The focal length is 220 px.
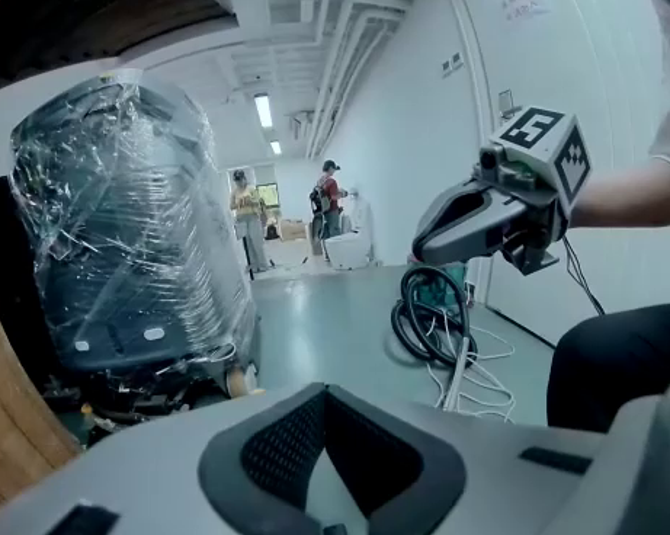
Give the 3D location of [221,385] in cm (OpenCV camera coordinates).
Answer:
(-38.3, 40.0, 62.9)

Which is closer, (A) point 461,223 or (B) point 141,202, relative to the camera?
(A) point 461,223

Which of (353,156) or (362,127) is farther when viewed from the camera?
(353,156)

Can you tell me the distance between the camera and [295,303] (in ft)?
5.012

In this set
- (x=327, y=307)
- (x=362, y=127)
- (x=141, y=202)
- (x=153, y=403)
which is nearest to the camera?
(x=141, y=202)

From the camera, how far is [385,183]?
7.932ft

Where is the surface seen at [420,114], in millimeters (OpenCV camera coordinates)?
(685, -1225, 1511)

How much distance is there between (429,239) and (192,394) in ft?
2.777

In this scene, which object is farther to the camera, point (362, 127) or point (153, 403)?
point (362, 127)

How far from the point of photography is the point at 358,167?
3.216 m

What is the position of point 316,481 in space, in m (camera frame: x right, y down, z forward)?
(-0.043, 0.552, 0.419)

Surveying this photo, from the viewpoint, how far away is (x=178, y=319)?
0.468 meters

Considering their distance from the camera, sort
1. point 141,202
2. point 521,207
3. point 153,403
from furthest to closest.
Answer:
point 153,403, point 141,202, point 521,207

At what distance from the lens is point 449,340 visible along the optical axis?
0.903 metres

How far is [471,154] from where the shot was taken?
112.5 cm

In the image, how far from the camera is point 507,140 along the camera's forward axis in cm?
16.6

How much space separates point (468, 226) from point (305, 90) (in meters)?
4.107

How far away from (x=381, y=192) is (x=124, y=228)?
258.1 centimetres

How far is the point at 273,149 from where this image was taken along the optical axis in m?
4.844

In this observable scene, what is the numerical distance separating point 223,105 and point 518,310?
164.68 inches

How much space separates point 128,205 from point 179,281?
0.697ft

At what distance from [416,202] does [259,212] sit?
7.582ft

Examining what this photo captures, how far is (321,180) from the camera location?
3280 millimetres
